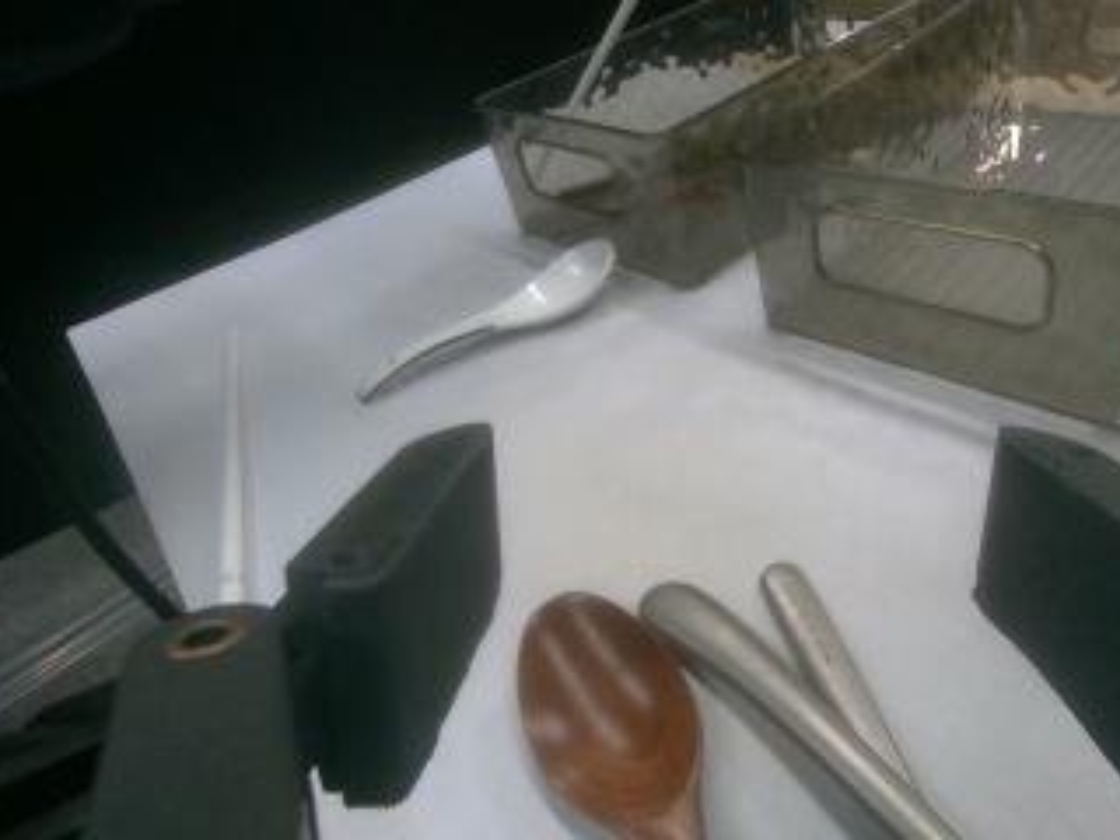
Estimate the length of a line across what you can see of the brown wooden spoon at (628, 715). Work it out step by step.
Actual span ≈ 4.4 cm
Opposite edges: (519, 715), (698, 715)
Apparent span = 698 − 519 = 179 px
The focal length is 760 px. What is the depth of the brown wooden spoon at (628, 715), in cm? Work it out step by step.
Depth = focal length × actual span / apparent span = 760 × 4.4 / 179 = 18.7 cm
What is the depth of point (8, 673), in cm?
119.0
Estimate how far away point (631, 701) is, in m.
0.184
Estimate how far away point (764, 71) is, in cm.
54.8
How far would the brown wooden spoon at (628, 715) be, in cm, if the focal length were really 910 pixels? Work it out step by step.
Depth = focal length × actual span / apparent span = 910 × 4.4 / 179 = 22.4 cm
